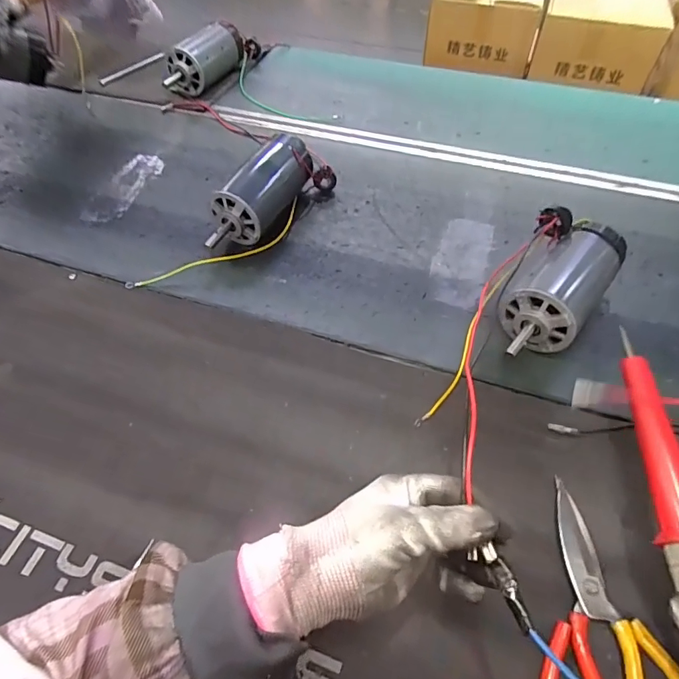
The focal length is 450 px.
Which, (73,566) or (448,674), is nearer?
(448,674)

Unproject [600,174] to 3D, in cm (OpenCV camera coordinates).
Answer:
(40.7, -25.7, 69.9)

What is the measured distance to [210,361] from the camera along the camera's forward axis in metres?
0.49

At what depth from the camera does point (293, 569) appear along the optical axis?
0.25 meters

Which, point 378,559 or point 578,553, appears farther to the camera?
point 578,553

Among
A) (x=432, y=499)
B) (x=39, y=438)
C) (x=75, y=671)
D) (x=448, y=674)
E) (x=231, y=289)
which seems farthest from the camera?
(x=231, y=289)

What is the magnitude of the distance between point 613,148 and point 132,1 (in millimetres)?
1252

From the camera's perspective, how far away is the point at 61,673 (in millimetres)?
220

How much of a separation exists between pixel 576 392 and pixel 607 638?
188 mm

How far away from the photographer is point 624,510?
1.277ft

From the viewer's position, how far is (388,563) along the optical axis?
9.98 inches

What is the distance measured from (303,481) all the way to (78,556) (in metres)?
0.20

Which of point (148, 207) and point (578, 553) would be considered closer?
point (578, 553)

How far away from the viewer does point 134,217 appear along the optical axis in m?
0.66

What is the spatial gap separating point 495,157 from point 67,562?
77.5 centimetres

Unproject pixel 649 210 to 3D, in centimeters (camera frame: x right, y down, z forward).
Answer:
(45.0, -18.7, 65.0)

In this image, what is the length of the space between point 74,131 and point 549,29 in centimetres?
104.8

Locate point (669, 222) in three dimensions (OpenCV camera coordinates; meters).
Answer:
(0.468, -0.166, 0.636)

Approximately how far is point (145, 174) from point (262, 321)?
385 mm

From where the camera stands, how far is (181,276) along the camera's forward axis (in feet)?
1.91

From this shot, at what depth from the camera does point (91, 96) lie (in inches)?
32.78

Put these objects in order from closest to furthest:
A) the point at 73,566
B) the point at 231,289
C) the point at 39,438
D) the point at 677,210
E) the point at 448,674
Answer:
the point at 448,674 → the point at 73,566 → the point at 39,438 → the point at 231,289 → the point at 677,210

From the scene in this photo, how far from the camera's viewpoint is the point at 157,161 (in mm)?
747
